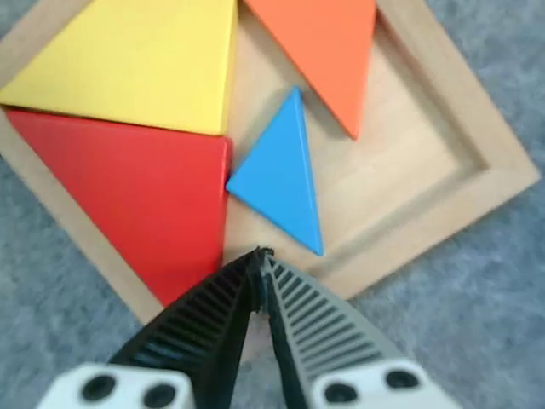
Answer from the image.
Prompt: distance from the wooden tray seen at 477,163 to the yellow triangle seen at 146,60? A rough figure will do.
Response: A string stretched from the wooden tray seen at 477,163 to the yellow triangle seen at 146,60 would measure 96 mm.

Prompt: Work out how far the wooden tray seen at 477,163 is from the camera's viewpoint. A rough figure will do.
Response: Measured from the camera, the wooden tray seen at 477,163 is 107 mm away.

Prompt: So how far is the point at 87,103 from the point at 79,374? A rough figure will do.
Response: distance from the point at 87,103 to the point at 79,374 is roughly 75 mm

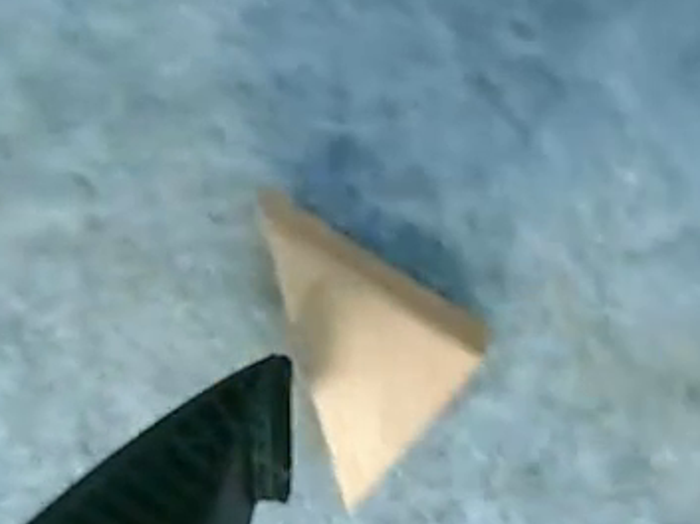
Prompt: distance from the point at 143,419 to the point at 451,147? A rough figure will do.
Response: A string stretched from the point at 143,419 to the point at 451,147 would measure 68 mm.

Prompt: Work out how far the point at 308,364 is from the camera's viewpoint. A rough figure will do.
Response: Measured from the camera, the point at 308,364 is 127 mm away.

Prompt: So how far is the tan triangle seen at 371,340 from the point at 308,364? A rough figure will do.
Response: distance from the tan triangle seen at 371,340 to the point at 308,364 is roughly 10 mm

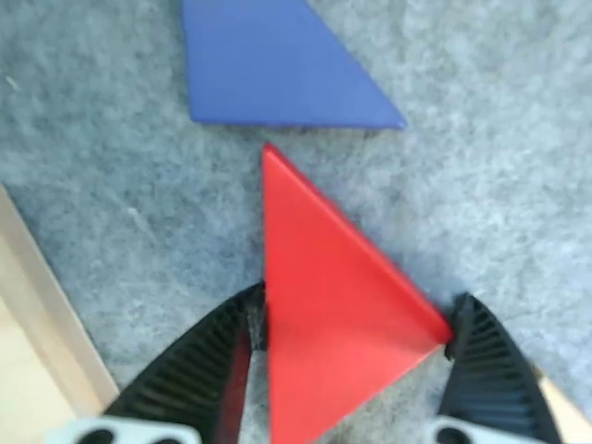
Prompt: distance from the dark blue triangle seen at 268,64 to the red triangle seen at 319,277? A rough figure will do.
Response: A string stretched from the dark blue triangle seen at 268,64 to the red triangle seen at 319,277 would measure 48 mm.

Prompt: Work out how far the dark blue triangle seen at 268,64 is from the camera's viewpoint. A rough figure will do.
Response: Measured from the camera, the dark blue triangle seen at 268,64 is 82 mm away.

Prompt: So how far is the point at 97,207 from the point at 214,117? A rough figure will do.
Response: distance from the point at 97,207 to the point at 214,117 is roughly 40 mm

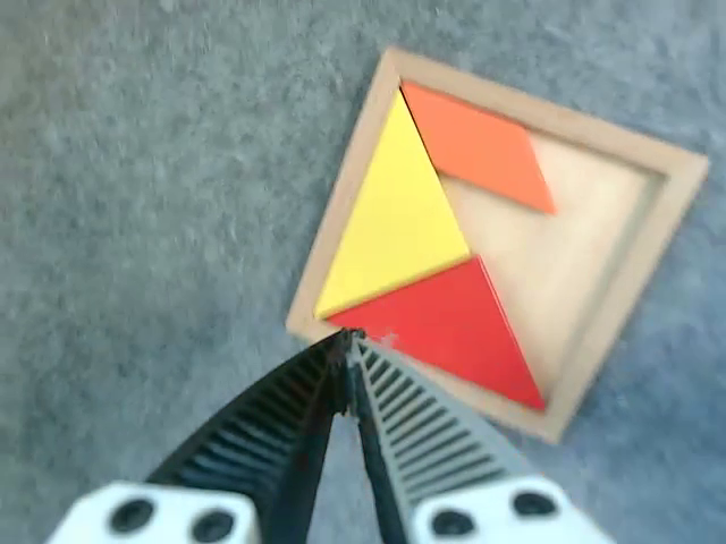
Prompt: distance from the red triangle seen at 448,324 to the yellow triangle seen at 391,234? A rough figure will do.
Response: A string stretched from the red triangle seen at 448,324 to the yellow triangle seen at 391,234 would measure 43 mm.

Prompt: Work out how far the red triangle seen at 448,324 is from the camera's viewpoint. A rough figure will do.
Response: Measured from the camera, the red triangle seen at 448,324 is 206 mm away.

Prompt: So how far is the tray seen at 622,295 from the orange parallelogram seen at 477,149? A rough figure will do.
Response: distance from the tray seen at 622,295 to the orange parallelogram seen at 477,149 is roughly 80 mm

